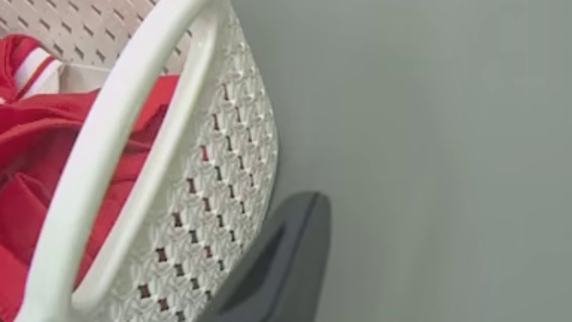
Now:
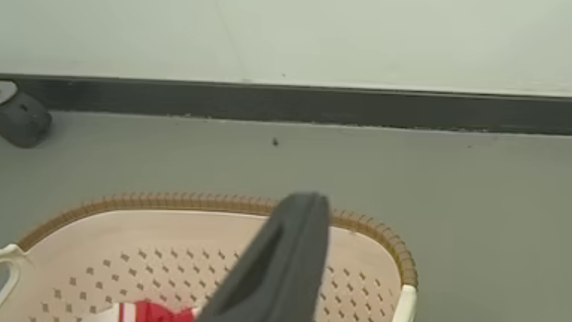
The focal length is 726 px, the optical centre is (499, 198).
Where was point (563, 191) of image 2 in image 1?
out of view
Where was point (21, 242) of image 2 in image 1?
out of view
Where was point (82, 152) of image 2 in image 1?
out of view
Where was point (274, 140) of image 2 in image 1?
out of view
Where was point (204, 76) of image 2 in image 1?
out of view
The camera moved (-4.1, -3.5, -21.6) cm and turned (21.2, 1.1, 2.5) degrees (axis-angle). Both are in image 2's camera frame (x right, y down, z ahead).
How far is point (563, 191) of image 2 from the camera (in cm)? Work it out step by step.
In image 1: out of view, so can't triangulate
Depth ≈ 69.2 cm
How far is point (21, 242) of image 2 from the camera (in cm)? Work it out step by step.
In image 1: out of view, so can't triangulate
Depth ≈ 48.7 cm
